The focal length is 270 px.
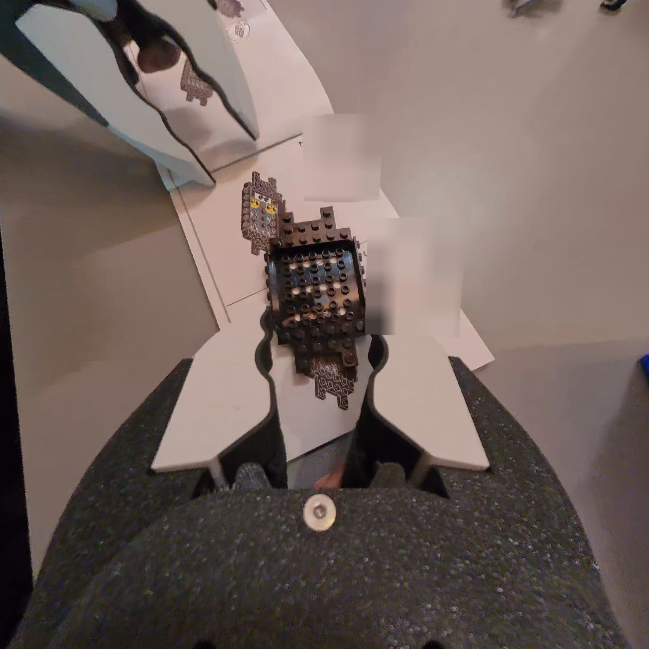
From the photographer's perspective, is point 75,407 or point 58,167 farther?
point 58,167

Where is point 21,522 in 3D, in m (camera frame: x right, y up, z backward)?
(-0.184, -0.120, -0.165)

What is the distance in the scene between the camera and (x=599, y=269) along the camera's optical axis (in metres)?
0.152

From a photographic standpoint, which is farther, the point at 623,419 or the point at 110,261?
the point at 110,261

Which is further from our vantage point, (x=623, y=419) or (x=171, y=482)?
(x=623, y=419)

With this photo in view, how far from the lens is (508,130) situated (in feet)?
0.595

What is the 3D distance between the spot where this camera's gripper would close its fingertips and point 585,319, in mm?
142

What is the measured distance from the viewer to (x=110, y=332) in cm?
16.8

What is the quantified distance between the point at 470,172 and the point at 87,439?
0.915 ft

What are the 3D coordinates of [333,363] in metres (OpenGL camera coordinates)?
(0.005, -0.021, -0.149)

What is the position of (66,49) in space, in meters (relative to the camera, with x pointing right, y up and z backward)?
(-0.118, 0.126, -0.125)

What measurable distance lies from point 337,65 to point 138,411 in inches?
10.53

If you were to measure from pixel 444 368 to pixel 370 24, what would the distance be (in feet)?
0.937

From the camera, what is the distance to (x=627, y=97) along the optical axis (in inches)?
7.07

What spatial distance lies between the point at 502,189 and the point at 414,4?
183mm

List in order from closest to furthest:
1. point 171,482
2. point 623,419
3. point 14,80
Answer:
point 171,482 → point 623,419 → point 14,80

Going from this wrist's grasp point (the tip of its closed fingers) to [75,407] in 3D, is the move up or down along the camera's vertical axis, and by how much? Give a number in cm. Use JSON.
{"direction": "down", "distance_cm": 5.8}

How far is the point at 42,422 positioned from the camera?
15.6cm

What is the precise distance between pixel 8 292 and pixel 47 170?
9.9 cm

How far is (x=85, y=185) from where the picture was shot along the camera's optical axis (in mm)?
200

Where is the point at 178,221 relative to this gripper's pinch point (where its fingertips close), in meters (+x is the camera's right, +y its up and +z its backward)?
(-0.098, 0.060, -0.041)

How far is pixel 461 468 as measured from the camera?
60mm

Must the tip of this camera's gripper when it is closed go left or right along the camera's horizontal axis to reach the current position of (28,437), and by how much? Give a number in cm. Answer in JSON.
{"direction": "left", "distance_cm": 16.7}

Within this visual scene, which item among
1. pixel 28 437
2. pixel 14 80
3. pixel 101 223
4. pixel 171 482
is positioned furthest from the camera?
pixel 14 80

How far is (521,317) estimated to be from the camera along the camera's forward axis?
0.490 ft

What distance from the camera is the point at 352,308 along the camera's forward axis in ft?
0.497

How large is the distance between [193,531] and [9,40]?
0.682 feet
